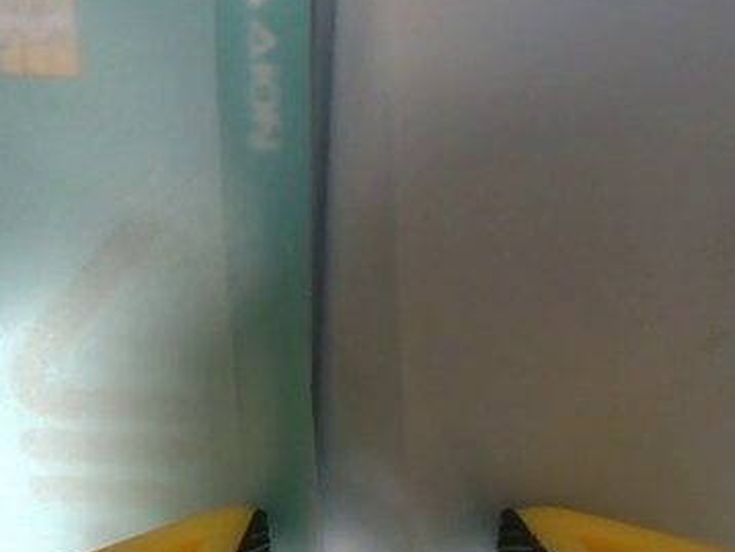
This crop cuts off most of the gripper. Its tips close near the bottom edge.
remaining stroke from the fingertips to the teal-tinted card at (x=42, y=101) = 0.8 centimetres
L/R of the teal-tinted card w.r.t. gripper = left
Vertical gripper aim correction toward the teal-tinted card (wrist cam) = up
